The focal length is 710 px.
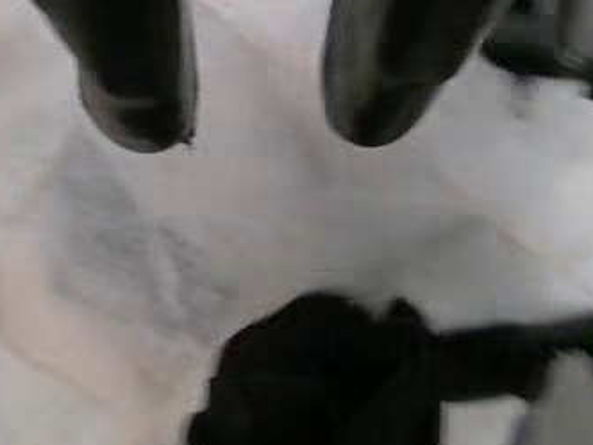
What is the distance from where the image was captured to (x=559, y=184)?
646mm

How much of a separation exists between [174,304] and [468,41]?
0.67 meters

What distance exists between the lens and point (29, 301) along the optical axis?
2.470 feet

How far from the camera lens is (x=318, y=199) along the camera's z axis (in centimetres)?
68.4

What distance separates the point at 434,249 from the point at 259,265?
16.7cm

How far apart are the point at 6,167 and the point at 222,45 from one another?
27.3 cm

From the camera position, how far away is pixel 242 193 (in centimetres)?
69.8

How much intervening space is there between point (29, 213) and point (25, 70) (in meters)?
0.15

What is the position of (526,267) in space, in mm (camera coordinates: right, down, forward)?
(199, 39, 654)

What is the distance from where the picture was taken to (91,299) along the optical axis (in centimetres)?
73.9

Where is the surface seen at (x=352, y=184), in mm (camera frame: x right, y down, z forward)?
(50, -35, 674)

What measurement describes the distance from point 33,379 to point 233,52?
0.42 meters

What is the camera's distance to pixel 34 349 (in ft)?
2.49

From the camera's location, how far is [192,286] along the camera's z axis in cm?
71.8

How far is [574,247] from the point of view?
0.65 m

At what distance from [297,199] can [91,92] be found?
0.60 meters

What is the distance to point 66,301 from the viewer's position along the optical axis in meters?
0.74

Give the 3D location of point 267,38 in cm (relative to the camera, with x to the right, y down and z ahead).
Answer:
(-2.9, -17.6, 67.7)
